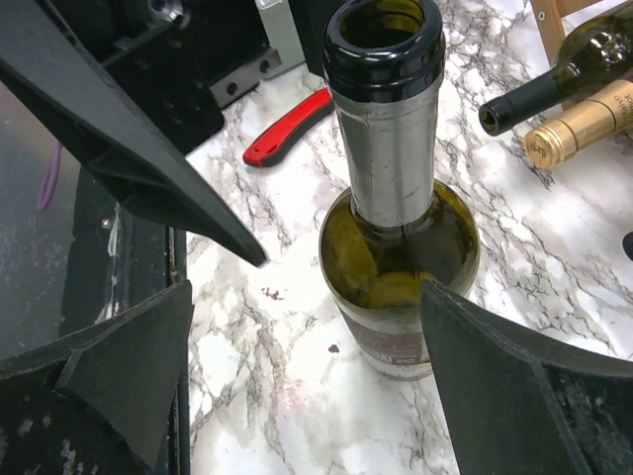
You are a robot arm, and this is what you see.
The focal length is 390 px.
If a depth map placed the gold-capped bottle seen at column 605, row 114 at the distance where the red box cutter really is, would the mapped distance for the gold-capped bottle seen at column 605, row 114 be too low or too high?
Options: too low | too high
too high
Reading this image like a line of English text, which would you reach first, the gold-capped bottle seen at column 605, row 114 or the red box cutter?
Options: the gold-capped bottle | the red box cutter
the red box cutter
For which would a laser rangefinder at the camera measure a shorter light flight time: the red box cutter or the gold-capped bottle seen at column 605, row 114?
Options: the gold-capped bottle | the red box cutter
the gold-capped bottle
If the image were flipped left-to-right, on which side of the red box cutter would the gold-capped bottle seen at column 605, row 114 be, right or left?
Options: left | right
left
